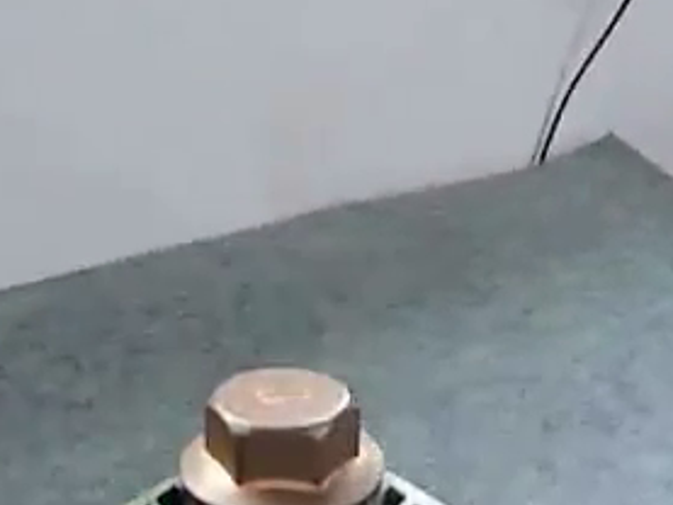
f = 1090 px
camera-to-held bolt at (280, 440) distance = 0.114 m
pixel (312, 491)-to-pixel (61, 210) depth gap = 0.494 m
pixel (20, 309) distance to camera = 0.588 m
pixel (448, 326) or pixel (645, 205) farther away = pixel (645, 205)
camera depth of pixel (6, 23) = 0.547 m
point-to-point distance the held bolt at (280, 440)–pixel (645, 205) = 0.761 m
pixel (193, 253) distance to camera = 0.672 m
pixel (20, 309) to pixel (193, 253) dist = 0.122 m
